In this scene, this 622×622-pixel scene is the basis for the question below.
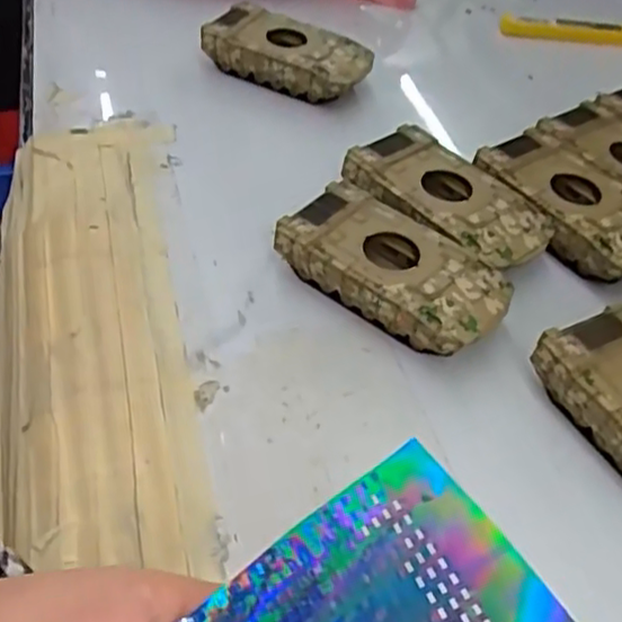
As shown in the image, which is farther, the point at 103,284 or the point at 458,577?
the point at 103,284

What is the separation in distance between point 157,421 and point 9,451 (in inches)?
2.09

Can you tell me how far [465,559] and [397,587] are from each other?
0.62 inches

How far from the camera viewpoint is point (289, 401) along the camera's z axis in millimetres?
289

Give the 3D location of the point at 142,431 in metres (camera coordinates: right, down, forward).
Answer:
(-0.060, 0.043, 0.261)

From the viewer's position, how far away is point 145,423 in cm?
26.3

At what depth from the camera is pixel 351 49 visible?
43.5cm

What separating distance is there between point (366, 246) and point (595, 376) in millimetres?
104

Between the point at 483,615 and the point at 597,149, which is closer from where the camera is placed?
the point at 483,615

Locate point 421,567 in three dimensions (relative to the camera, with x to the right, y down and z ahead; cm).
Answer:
(2.3, 5.4, 15.6)

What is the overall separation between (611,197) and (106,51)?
1.320 ft

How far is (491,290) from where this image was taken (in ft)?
1.019

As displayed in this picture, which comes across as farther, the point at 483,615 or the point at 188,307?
the point at 188,307

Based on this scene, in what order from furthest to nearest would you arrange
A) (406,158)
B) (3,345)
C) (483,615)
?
(406,158)
(3,345)
(483,615)

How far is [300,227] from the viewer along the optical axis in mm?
317

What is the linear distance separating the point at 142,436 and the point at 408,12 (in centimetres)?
40.5

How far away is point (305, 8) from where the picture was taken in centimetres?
53.0

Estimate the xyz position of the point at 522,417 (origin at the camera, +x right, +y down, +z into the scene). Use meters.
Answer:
(0.082, 0.041, 0.293)

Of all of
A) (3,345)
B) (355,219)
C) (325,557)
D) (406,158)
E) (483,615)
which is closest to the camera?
(483,615)

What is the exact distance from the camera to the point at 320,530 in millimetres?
167

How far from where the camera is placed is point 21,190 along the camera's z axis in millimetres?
358

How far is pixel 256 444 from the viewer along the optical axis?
0.902ft

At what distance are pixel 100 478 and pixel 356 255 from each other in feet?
0.453
